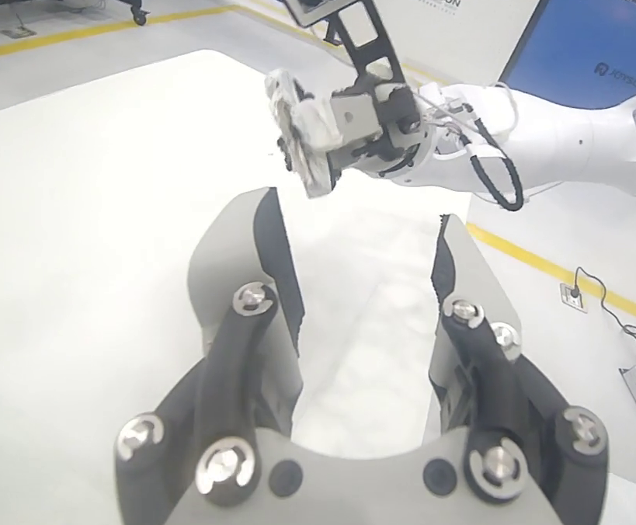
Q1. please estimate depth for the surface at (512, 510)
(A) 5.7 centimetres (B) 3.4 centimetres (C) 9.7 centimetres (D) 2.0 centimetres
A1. (A)

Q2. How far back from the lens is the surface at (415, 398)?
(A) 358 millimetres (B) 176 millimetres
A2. (A)

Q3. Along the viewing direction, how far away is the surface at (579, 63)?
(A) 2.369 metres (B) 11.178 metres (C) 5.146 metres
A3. (A)

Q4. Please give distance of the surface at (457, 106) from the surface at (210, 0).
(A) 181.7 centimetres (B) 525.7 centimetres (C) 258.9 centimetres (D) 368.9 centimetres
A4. (D)

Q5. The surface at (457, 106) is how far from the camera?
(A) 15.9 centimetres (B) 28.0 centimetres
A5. (B)

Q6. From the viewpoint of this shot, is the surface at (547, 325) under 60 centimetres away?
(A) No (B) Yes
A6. (A)

